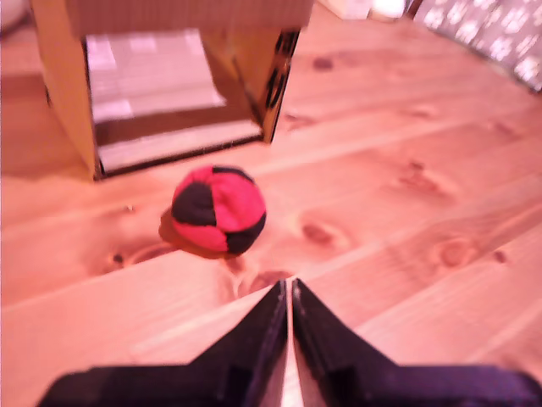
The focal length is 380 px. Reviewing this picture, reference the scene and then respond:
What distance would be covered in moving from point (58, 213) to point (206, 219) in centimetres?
9.7

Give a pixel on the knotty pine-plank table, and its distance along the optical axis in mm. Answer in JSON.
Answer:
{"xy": [406, 213], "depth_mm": 319}

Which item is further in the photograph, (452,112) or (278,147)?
(452,112)

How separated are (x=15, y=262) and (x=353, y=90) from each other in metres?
0.375

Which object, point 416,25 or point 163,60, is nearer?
point 163,60

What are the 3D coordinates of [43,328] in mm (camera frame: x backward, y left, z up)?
(-196, 117, -62)

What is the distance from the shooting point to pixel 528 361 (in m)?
0.245

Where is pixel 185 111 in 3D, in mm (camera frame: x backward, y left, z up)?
(-312, 72, 78)

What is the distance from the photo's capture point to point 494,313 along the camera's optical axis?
26.6 cm

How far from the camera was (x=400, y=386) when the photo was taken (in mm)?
54

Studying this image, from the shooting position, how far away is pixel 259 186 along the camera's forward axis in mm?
302

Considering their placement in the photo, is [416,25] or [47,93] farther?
[416,25]

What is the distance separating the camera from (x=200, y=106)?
31.9cm

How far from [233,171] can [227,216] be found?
0.100 ft

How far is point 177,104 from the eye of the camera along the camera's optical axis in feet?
1.018

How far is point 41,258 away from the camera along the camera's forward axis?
222mm

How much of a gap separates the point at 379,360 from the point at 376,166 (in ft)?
0.972

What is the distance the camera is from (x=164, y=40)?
0.314 m
